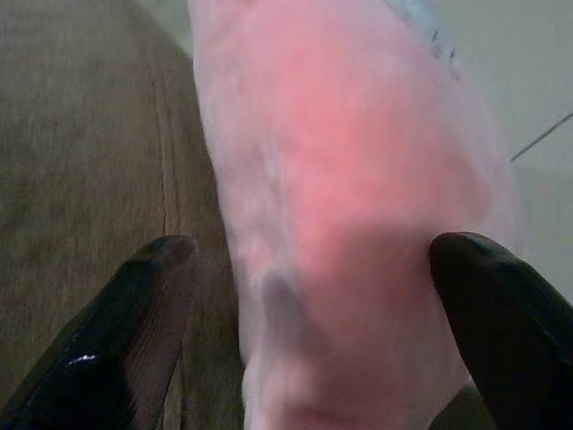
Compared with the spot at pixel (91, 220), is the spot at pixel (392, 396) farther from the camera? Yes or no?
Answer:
no
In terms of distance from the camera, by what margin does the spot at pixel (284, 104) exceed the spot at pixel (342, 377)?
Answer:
0.9 inches
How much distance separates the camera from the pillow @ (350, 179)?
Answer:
3.9 inches
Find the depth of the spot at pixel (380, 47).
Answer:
4.5 inches
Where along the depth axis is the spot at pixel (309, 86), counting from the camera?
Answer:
4.5 inches
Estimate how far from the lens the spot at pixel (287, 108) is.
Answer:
4.5 inches
